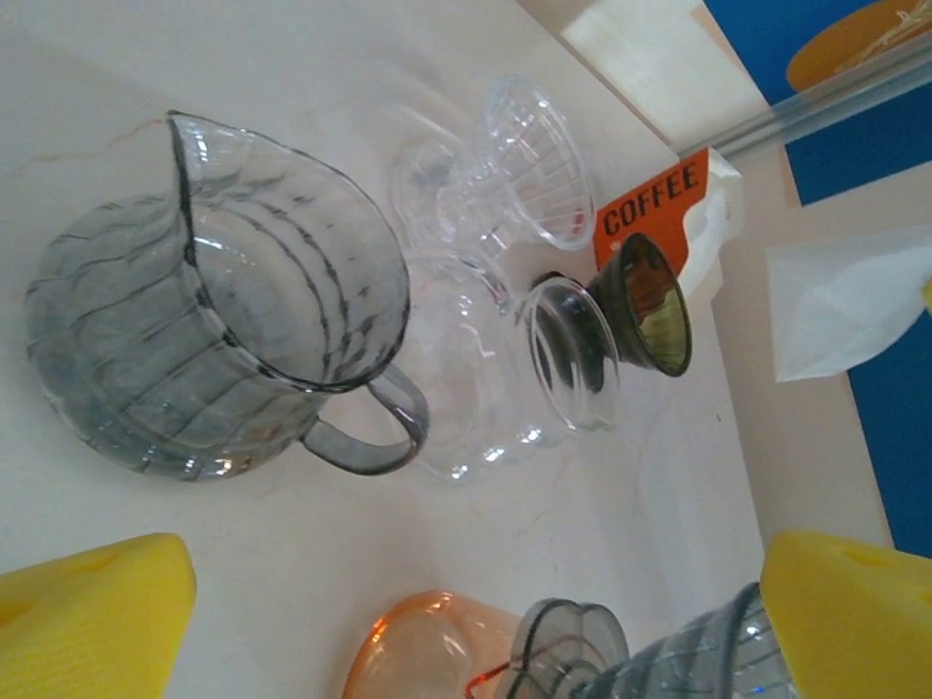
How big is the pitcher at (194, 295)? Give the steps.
Real size ≈ 12.1 cm
Opposite edges: (26, 301), (409, 289)
Size in the image = sqrt((409 - 26)^2 + (301 - 289)^2) = 383 px
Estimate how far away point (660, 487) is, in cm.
51.6
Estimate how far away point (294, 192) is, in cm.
19.1
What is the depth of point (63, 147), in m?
0.213
